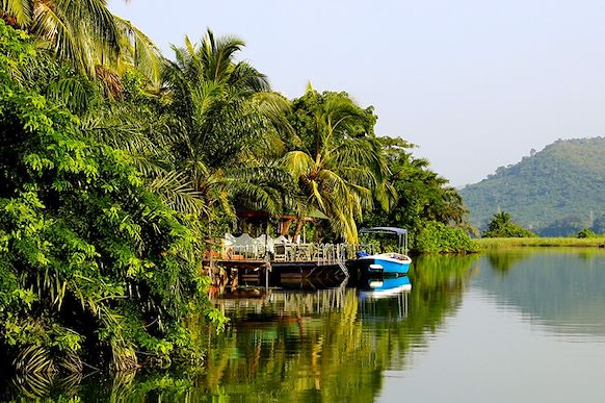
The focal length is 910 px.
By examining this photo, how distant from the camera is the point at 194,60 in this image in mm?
30635

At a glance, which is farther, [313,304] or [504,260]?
[504,260]

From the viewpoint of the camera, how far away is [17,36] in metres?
14.5

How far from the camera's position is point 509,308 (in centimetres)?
2838

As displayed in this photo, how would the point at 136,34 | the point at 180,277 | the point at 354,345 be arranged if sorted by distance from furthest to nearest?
the point at 136,34, the point at 354,345, the point at 180,277

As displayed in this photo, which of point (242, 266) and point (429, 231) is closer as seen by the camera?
point (242, 266)

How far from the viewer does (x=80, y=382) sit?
14.0 meters

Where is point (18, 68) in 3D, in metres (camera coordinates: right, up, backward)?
(-4.56, 2.14, -14.58)

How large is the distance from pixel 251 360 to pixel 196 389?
9.58 ft

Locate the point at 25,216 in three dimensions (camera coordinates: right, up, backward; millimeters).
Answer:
(-3951, -207, -12915)

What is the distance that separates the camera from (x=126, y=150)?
1625 centimetres

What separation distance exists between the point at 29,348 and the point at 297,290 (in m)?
21.3

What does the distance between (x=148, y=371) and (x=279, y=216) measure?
878 inches

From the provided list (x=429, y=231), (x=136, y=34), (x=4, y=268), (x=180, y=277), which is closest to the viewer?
(x=4, y=268)

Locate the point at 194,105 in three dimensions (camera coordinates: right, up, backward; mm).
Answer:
(-3317, 2947, -28104)

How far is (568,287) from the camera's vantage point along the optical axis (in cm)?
3645

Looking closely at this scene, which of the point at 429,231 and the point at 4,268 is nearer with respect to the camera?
the point at 4,268

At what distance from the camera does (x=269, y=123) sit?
118 ft

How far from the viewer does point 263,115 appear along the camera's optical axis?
105 feet

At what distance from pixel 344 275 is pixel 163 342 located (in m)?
27.7

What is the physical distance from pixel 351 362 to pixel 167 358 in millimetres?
3355

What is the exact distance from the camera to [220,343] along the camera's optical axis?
1885cm

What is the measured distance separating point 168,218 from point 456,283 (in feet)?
89.0
